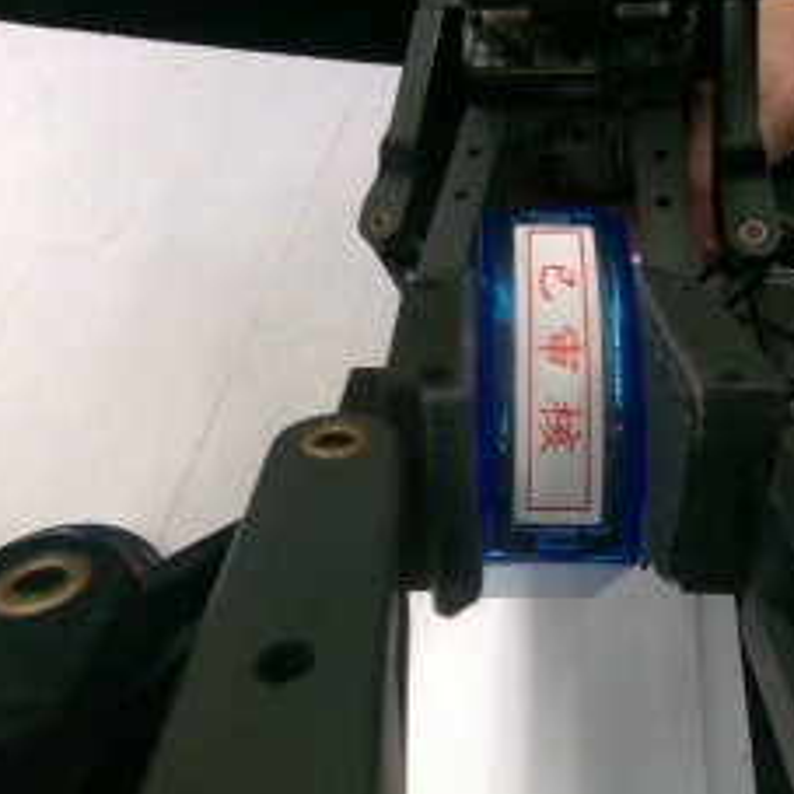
Input: If the translucent blue plastic stamp were shoved to the right across the picture, would it head toward the edge or the middle?
Output: The edge
Input: Which way should the camera turn, right or left, for the translucent blue plastic stamp to still be visible after whatever is at the centre of the current view has left the frame?
Output: Right
